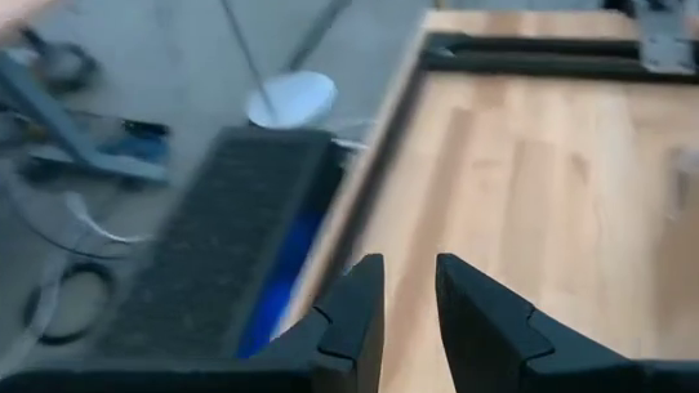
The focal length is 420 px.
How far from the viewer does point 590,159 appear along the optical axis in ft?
1.467

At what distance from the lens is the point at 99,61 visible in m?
2.420

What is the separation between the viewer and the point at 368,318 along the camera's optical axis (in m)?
0.069

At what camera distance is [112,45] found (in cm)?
251.5

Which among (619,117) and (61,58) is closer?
(619,117)

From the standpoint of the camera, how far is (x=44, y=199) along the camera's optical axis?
1.728 meters

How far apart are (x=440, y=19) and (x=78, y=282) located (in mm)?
1379

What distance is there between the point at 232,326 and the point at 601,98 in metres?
0.565

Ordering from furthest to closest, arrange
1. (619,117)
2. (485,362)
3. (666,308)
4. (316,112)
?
1. (316,112)
2. (619,117)
3. (666,308)
4. (485,362)

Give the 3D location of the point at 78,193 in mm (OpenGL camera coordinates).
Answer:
(-1068, 10, -1705)

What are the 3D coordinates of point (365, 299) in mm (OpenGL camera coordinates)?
(3, -19, -77)

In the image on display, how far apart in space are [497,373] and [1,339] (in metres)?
1.713

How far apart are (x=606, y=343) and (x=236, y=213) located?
55.9 centimetres

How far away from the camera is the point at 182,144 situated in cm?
178.3

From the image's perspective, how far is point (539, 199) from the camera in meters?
0.426

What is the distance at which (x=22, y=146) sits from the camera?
1923 mm

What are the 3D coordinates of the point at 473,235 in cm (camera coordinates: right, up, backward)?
(12.6, -3.9, -41.4)

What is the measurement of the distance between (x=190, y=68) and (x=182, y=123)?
0.443m

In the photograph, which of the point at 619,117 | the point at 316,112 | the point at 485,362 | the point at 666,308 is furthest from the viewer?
the point at 316,112

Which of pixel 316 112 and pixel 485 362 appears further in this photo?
pixel 316 112

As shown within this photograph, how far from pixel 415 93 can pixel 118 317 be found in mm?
533

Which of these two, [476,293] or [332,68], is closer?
[476,293]

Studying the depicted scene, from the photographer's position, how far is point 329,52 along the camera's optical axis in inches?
80.91
